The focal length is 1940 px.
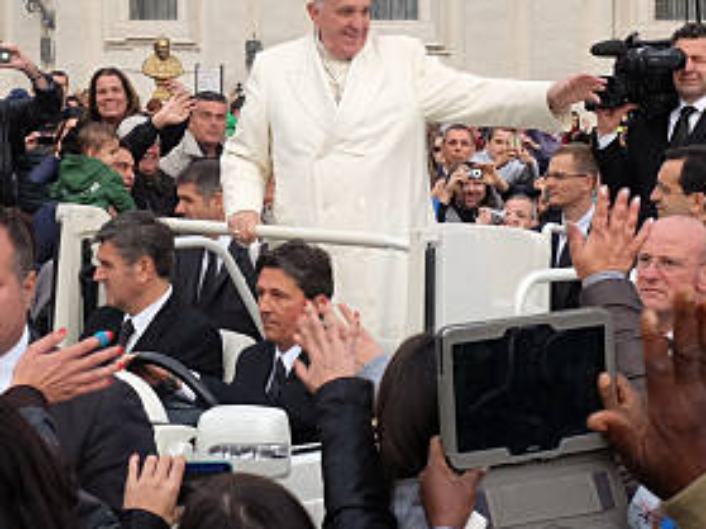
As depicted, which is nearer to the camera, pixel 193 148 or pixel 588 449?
pixel 588 449

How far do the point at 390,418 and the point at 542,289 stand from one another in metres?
3.01

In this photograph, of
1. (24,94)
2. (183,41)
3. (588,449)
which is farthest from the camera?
(183,41)

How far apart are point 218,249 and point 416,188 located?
980mm

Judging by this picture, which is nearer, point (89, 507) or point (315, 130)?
point (89, 507)

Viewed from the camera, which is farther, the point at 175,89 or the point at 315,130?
the point at 175,89

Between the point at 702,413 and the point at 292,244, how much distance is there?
431cm

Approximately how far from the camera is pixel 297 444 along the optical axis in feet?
19.7

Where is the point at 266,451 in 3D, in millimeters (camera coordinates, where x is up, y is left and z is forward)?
(-426, 195, 4470)

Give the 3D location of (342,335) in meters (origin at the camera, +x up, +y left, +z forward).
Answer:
(-0.14, 0.02, 3.82)

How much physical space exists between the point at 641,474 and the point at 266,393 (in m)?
3.95

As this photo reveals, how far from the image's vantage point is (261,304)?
6.60m

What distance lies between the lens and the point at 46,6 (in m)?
32.0

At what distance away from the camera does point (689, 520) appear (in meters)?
2.45

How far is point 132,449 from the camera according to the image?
14.5ft

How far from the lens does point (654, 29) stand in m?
24.5

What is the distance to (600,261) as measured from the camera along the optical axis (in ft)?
13.6

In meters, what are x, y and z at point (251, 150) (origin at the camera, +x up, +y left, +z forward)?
(0.48, 0.42, 8.17)

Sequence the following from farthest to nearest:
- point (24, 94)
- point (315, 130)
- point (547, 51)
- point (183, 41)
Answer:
point (183, 41)
point (547, 51)
point (24, 94)
point (315, 130)

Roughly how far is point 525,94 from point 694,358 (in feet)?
16.5

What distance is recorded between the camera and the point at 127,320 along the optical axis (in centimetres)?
719

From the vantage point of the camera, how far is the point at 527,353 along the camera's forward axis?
317 centimetres

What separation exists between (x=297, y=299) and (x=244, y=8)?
74.6 ft
